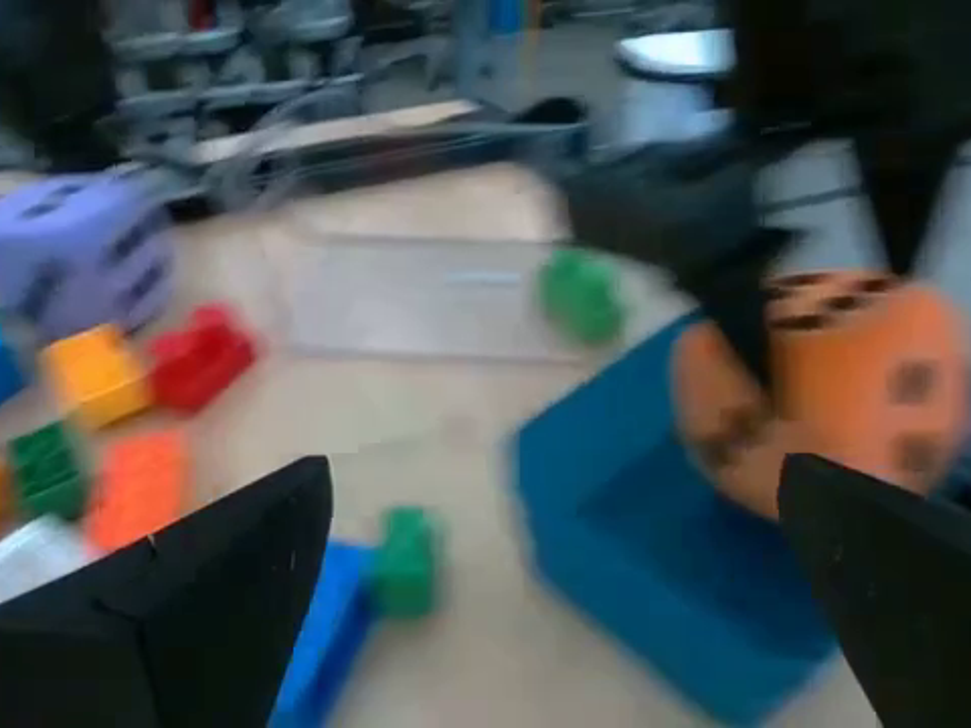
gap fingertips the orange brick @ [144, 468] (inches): 10
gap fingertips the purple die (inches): 14
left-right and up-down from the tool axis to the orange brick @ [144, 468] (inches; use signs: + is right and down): [-7, 4]
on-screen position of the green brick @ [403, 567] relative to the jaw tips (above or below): below
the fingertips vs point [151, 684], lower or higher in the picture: higher
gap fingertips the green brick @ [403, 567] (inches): 6
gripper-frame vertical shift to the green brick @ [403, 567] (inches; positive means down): 4
